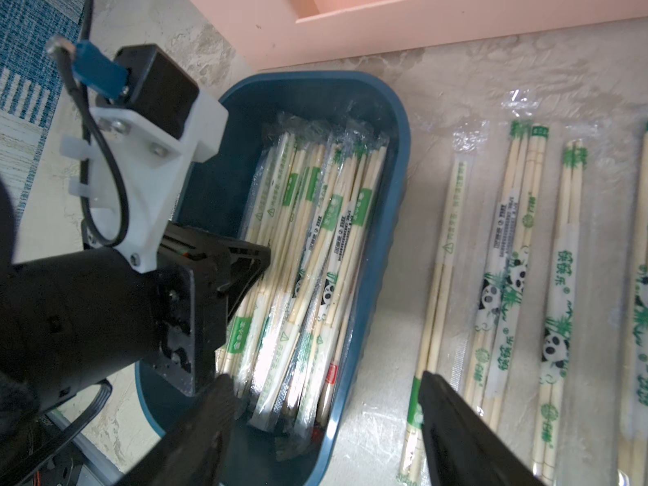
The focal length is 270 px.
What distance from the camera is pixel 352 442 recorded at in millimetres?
196

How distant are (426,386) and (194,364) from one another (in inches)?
4.13

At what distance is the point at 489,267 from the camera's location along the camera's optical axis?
17.3 centimetres

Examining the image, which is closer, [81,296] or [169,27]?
[81,296]

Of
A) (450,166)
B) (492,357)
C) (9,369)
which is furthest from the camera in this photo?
(450,166)

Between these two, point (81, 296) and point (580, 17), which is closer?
point (81, 296)

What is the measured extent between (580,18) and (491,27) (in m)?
0.05

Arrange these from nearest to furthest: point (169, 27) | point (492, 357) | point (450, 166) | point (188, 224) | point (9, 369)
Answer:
point (9, 369) < point (492, 357) < point (450, 166) < point (188, 224) < point (169, 27)

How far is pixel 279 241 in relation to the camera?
0.764ft

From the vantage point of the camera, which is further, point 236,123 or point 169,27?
point 169,27

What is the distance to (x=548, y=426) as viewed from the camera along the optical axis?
0.495 feet

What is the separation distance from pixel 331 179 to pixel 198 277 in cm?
13.1

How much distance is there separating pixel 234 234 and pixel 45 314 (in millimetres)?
160

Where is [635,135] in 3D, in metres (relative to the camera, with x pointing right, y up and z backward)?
(0.181, 0.058, -0.157)

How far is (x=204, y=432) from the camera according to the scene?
0.07 m

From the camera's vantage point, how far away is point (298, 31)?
0.740 feet

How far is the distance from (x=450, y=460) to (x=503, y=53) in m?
0.24

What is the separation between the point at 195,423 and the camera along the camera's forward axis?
74 mm

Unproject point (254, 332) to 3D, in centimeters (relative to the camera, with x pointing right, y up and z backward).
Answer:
(-5.7, -6.8, -22.8)

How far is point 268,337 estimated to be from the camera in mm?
220

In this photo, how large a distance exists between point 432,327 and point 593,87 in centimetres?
17.3

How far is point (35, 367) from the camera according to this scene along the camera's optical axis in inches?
3.86

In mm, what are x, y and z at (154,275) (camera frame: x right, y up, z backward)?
(-80, -14, -133)
